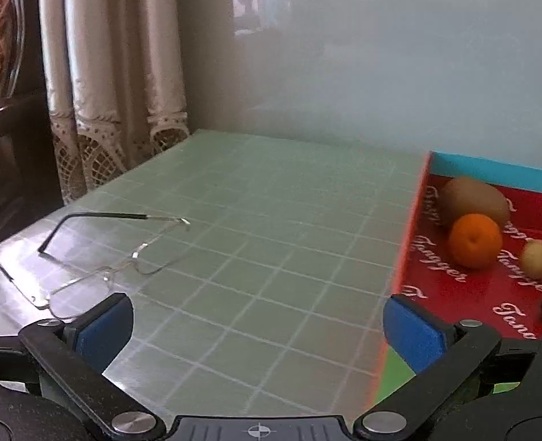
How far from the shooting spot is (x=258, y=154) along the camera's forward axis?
50.4 cm

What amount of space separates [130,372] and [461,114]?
45.2 centimetres

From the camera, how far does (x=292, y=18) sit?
1.694 ft

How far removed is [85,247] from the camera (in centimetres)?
31.9

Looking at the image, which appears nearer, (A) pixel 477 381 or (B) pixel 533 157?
(A) pixel 477 381

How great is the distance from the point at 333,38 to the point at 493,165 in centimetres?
28.0

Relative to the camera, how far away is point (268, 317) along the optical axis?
25.3 cm

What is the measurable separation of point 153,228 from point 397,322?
0.263 metres

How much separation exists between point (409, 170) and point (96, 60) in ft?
1.401

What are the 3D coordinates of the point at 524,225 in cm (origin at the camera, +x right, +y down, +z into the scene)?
(22.0, 0.7, 32.7)

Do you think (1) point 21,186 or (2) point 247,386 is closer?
(2) point 247,386

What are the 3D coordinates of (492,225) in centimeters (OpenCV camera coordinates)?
(15.2, 0.5, 26.8)

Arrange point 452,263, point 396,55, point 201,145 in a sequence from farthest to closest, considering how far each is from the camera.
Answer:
point 201,145 > point 396,55 > point 452,263

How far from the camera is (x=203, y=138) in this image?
566 millimetres

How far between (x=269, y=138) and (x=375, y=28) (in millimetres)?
199

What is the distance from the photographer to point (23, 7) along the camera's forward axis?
1.828ft

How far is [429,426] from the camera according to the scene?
6.5 centimetres

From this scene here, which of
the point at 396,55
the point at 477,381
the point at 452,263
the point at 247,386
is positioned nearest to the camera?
the point at 477,381

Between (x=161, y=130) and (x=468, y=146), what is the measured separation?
42.2 cm

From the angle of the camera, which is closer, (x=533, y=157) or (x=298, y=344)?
(x=298, y=344)

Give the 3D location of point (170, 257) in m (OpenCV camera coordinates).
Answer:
(-0.074, 0.028, 0.311)

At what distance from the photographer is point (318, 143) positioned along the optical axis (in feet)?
1.745

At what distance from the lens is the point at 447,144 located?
49.6 centimetres
